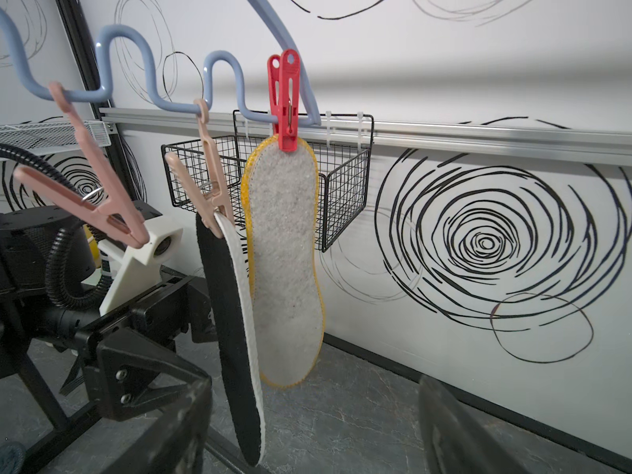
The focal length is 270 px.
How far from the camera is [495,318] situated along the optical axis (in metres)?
0.432

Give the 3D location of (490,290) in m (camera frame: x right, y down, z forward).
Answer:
(0.279, 0.080, 0.422)

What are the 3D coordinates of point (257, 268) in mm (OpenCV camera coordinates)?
(-42, 21, 189)

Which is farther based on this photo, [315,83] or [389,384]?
[389,384]

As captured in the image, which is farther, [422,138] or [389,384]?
[389,384]

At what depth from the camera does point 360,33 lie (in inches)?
14.08

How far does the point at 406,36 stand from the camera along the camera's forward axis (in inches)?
13.17

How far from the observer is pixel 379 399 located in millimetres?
445

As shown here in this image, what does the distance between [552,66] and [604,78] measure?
4.8 centimetres

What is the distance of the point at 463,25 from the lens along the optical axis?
30.4cm

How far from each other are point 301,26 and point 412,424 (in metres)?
0.587

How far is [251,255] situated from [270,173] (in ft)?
0.178

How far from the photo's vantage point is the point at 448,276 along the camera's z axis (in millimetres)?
447

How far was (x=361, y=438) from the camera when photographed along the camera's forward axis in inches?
15.59

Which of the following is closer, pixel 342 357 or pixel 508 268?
pixel 508 268

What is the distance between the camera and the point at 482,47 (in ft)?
1.001

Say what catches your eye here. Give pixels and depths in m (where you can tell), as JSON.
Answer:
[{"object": "yellow-rimmed insole", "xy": [285, 266], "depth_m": 0.197}, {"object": "black insole", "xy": [229, 311]}, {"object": "hanger", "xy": [121, 32]}, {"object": "pink peg", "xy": [214, 163]}]

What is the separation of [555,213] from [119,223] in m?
0.473
